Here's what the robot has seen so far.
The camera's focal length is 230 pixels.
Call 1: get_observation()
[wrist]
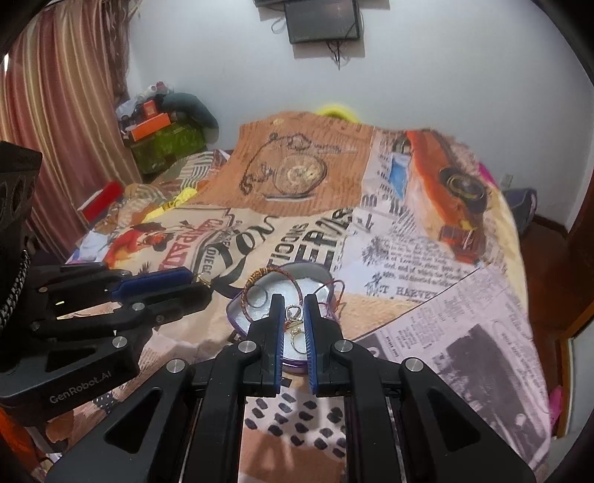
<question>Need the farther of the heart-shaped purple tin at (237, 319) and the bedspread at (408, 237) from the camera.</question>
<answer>the bedspread</answer>
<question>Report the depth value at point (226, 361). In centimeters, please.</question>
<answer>about 7.1 cm</answer>
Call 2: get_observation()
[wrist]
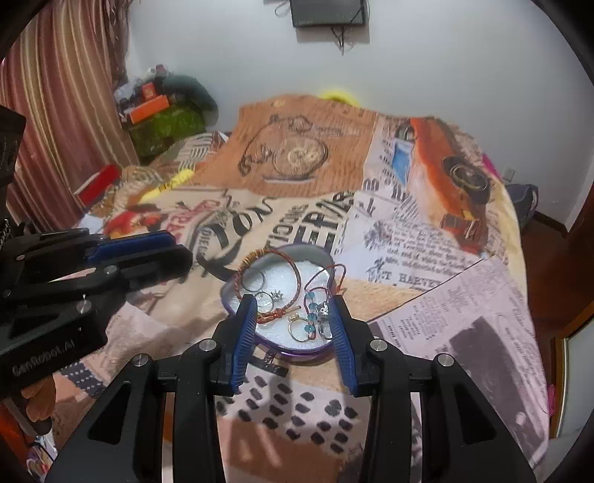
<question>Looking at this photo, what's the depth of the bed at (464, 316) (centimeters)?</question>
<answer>about 16.7 cm</answer>
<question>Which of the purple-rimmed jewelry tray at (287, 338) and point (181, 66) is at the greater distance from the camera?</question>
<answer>point (181, 66)</answer>
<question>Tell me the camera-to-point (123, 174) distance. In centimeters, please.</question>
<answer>about 83.8 cm</answer>
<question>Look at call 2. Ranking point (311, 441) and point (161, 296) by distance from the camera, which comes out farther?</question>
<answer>point (161, 296)</answer>
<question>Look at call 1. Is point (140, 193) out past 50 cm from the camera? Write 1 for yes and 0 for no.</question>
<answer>1</answer>
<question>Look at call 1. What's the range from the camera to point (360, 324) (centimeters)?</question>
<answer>about 20.0 cm</answer>
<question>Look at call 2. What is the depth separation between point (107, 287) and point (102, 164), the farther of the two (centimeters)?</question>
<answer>about 114.5 cm</answer>
